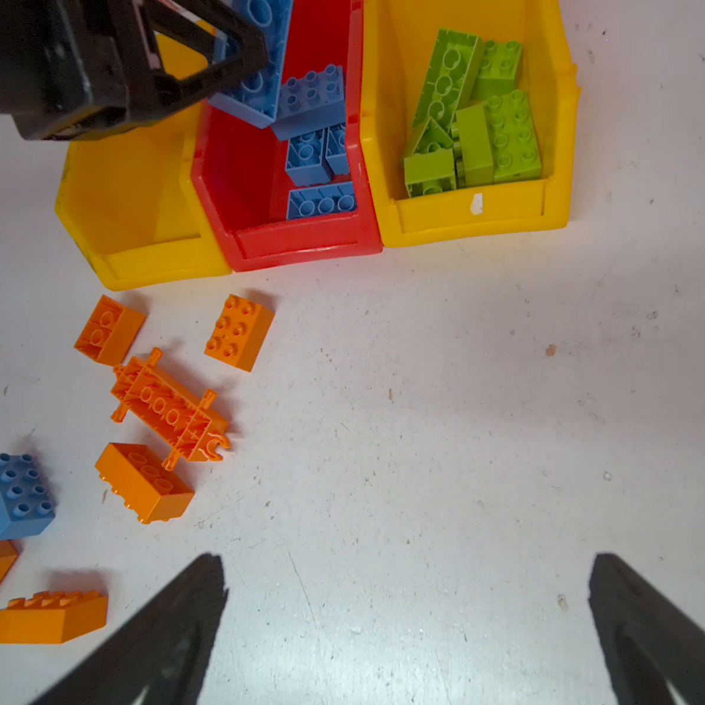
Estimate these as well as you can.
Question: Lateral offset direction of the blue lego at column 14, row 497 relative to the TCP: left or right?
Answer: left

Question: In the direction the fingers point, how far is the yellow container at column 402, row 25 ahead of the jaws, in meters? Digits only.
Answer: 0.305

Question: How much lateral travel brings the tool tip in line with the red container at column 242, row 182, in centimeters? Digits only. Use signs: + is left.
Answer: +11.8

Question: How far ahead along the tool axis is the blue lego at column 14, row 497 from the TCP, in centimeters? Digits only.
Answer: 16.7

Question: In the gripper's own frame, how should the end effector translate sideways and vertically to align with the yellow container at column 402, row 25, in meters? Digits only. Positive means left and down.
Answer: (-0.005, -0.159)

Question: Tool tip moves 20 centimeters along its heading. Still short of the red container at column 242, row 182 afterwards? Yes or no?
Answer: Yes.

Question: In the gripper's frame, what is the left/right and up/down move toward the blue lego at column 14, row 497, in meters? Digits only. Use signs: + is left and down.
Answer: (+0.297, +0.145)

